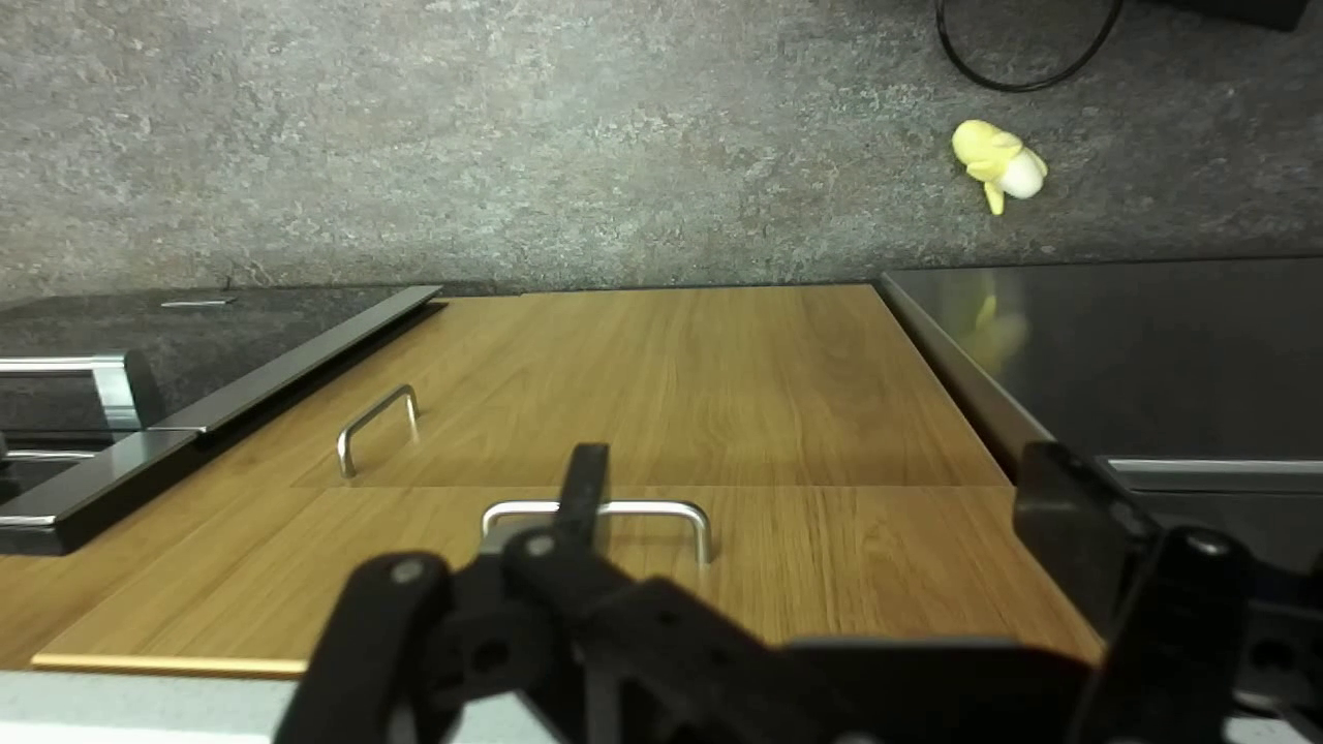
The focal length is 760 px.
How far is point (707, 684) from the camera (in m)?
0.081
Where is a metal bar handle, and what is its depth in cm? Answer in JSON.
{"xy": [121, 373], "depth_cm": 59.4}
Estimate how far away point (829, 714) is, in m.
0.074
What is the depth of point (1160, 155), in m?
0.933
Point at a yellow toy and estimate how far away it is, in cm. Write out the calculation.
Position in the image: (1004, 163)
Edges: (975, 120), (1025, 198)
Size in the image = sqrt((1025 - 975)**2 + (198 - 120)**2) = 93 px
Real size ~ 11.4 cm
Distance from the camera = focal length * real size / size in the image = 760 * 11.4 / 93 = 93.2 cm
